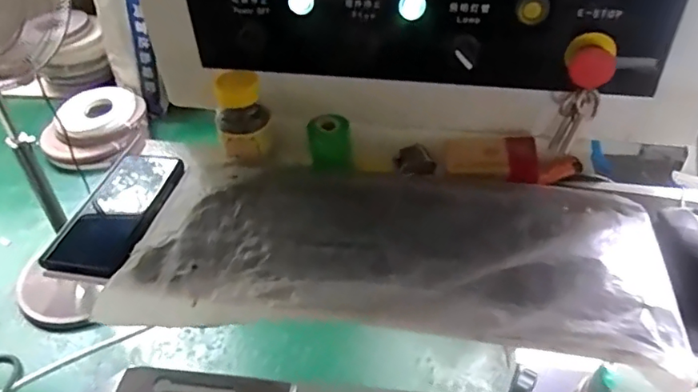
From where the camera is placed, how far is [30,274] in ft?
6.105

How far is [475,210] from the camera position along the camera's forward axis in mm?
529

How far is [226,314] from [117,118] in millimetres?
2406

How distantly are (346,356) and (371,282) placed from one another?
4.460 ft

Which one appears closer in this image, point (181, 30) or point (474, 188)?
point (474, 188)

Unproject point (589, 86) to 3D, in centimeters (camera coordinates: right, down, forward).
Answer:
(22.5, -10.3, 52.0)

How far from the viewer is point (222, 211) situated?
0.529 meters

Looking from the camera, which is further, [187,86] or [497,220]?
[187,86]

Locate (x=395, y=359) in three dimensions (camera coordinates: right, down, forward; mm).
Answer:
(146, 510, 1732)

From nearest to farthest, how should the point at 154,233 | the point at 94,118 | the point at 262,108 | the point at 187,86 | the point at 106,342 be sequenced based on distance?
the point at 154,233 < the point at 262,108 < the point at 187,86 < the point at 106,342 < the point at 94,118

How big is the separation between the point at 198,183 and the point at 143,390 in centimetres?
22.0

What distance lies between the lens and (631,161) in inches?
81.65

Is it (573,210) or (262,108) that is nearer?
(573,210)

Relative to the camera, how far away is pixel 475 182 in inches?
21.97

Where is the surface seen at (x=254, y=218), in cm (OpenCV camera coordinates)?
(-8.9, 2.1, 52.8)

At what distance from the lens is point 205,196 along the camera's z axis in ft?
1.777

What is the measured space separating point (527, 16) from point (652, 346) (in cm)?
29.9

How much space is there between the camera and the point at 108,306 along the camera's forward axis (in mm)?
469

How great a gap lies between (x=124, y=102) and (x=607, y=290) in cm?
260.7

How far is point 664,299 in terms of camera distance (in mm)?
435

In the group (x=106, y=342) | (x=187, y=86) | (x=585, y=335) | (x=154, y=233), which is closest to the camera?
(x=585, y=335)

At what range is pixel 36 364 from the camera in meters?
1.735

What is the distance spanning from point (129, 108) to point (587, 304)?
102.61 inches
